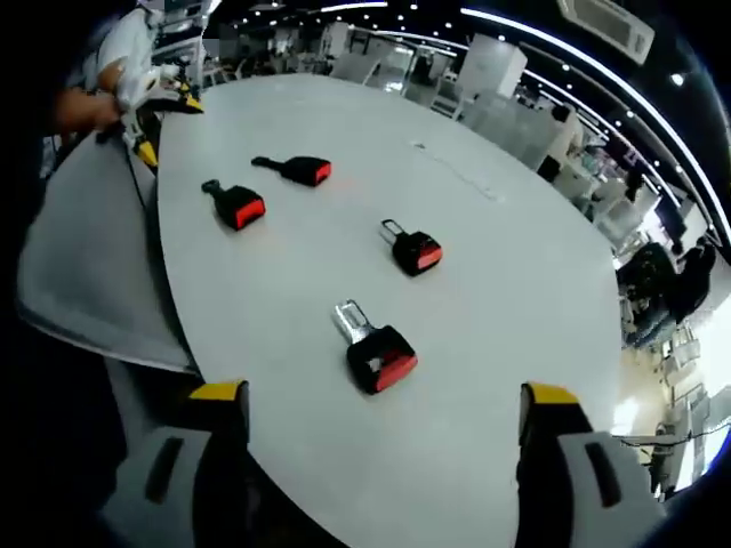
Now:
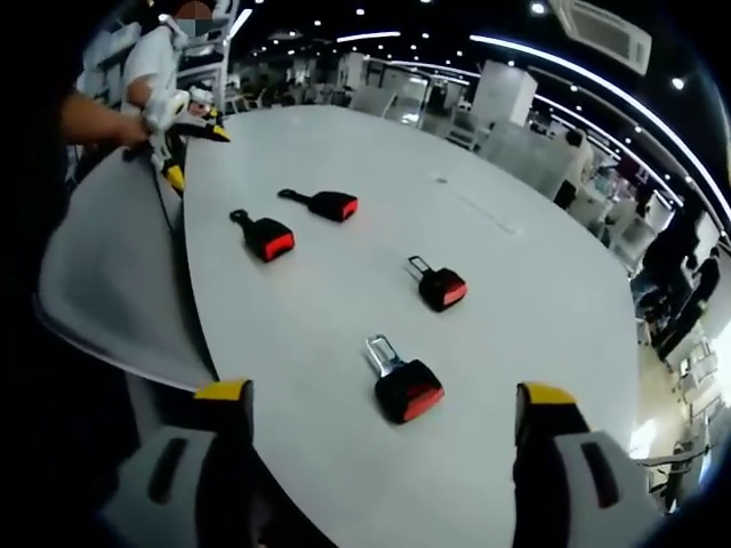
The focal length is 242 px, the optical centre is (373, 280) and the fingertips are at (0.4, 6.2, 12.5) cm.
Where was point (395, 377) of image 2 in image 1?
[367, 344]
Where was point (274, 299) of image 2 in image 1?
[245, 268]
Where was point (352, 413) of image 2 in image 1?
[323, 384]
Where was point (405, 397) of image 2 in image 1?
[378, 365]
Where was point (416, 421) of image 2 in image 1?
[389, 391]
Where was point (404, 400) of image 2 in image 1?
[377, 368]
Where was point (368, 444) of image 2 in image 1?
[341, 417]
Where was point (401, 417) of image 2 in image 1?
[374, 386]
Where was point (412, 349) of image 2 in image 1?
[384, 314]
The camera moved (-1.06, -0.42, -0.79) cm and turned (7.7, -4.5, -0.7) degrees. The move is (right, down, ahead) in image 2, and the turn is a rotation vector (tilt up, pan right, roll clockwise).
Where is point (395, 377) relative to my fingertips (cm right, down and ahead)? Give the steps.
Match in image 1: (367, 344)
Lens distortion: too large to triangulate
Estimated depth ~ 19.8 cm
Right of the camera ~ 1.9 cm
Down from the camera ~ 8.5 cm
Offset = (right, down, depth) - fingertips = (1.9, 8.5, 19.8) - (0.4, 6.2, 12.5) = (1.5, 2.3, 7.3) cm
If I closed now, would that point be between the fingertips? no
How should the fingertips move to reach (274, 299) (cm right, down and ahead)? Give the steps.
Match in image 1: (245, 268)
Lens distortion: small
Corrected for the turn = (245, 268) rotated by (-7.7, 4.5, 0.7) degrees = (268, 299)
Shift in x = 268 - 274 = -6 px, too small to triangulate
Estimated depth ~ 25.5 cm
Right of the camera ~ -11.1 cm
Down from the camera ~ 2.2 cm
Offset = (right, down, depth) - fingertips = (-11.1, 2.2, 25.5) - (0.4, 6.2, 12.5) = (-11.5, -4.0, 13.0) cm
If I closed now, would that point be between the fingertips? no
